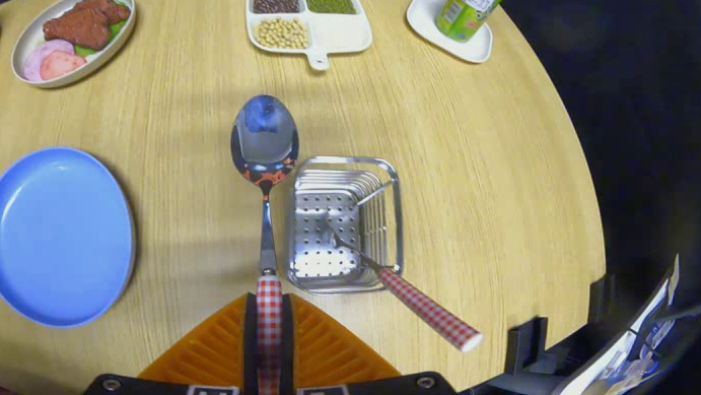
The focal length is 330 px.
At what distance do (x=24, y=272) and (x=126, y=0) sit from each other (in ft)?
1.403

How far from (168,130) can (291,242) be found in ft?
0.596

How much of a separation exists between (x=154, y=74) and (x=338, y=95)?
0.214 metres

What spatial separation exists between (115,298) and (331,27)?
15.99 inches

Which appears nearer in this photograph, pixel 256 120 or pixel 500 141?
pixel 256 120

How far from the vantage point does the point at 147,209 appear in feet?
0.880

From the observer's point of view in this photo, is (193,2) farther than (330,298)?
Yes

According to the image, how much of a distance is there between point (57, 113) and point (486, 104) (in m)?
0.530

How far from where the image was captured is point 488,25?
1.431 feet

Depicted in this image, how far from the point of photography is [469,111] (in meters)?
0.375

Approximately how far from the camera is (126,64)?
300 millimetres

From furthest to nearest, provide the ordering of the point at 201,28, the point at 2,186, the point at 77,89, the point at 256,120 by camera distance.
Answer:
the point at 201,28, the point at 77,89, the point at 2,186, the point at 256,120

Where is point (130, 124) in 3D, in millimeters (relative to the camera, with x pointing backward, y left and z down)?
(-284, 228, -86)

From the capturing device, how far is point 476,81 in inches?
15.47

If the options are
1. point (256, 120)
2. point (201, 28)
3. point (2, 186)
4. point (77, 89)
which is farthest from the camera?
point (201, 28)

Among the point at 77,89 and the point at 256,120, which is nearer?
the point at 256,120

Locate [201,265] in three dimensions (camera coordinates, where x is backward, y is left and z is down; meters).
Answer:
(-0.269, 0.128, 0.072)

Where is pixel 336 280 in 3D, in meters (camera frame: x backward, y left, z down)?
(-0.285, 0.010, 0.084)

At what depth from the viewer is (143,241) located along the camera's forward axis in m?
0.260

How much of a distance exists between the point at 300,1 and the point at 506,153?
0.339 meters

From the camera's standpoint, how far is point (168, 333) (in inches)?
9.67

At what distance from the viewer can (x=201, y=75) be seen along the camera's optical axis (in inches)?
12.49

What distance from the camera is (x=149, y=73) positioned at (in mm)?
304
